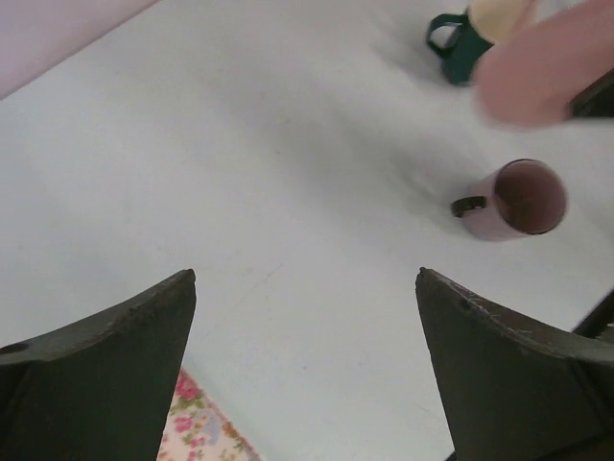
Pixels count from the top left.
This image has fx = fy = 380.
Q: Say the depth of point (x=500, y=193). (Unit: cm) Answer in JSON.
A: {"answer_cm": 50.4}
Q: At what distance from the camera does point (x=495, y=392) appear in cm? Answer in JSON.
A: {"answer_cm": 8.7}
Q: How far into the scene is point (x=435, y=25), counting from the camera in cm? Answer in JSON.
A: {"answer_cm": 44.4}
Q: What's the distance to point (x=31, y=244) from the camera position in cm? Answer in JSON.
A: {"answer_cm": 44.7}
